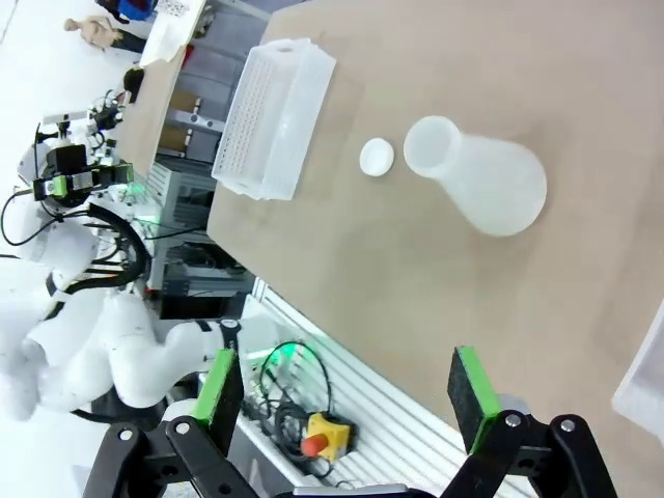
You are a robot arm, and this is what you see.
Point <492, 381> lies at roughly 377 mm from the camera.
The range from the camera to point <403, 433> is 611 mm.
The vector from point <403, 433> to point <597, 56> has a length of 643 mm.
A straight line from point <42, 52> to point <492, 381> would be 4956 mm long.
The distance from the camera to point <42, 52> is 2884 mm.
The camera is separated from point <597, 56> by 303 mm.
